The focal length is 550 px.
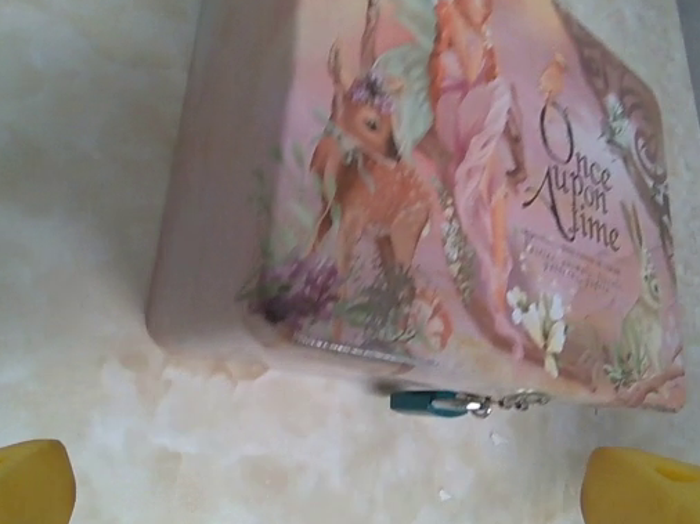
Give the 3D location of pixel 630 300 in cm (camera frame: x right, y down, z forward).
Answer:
(12.6, 1.8, 25.0)

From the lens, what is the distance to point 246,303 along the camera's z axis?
0.131 meters

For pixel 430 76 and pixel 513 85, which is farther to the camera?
pixel 513 85

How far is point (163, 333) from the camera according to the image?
18.3 centimetres

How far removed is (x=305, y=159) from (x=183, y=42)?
11.7 cm

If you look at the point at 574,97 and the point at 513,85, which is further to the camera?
the point at 574,97

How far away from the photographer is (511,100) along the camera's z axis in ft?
0.706

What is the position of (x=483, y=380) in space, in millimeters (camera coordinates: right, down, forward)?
(43, 39, 178)

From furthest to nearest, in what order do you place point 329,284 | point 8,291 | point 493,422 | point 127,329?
point 493,422 > point 127,329 > point 8,291 > point 329,284

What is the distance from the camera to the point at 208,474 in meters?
0.197

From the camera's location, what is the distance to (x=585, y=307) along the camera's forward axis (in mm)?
226

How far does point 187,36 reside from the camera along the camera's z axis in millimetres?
225

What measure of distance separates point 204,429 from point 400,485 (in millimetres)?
106

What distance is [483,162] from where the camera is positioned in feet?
0.643

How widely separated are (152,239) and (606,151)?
8.20 inches

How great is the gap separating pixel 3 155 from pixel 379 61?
0.410ft

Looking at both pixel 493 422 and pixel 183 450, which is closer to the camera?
pixel 183 450

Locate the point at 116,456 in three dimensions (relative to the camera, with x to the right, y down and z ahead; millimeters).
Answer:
(-79, 66, 178)

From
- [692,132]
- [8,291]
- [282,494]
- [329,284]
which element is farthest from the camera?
[692,132]

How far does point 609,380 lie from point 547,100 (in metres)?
0.119

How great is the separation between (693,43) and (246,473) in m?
0.767

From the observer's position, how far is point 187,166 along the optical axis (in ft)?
0.638

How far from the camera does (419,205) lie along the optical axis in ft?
0.557
